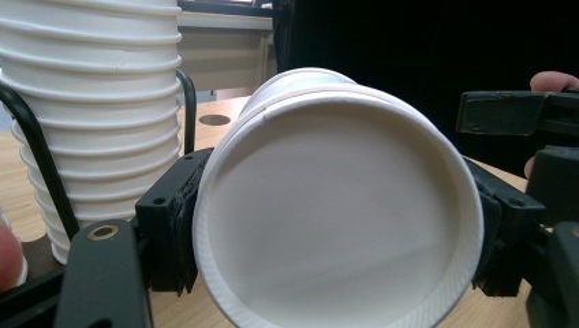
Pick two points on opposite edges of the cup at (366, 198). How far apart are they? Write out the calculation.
True size ≈ 6.5 cm
Opposite edges: (198, 198), (478, 198)
Size in pixels = 478 - 198 = 280 px
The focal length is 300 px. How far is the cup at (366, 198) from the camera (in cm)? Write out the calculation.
Distance from the camera = focal length × true size / size in pixels = 300 × 6.5 / 280 = 7.0 cm
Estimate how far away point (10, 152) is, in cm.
32.4
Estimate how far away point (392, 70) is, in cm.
114.5
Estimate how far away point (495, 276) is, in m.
0.075
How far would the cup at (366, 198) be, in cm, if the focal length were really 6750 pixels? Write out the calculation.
Distance from the camera = focal length × true size / size in pixels = 6750 × 6.5 / 280 = 156.7 cm
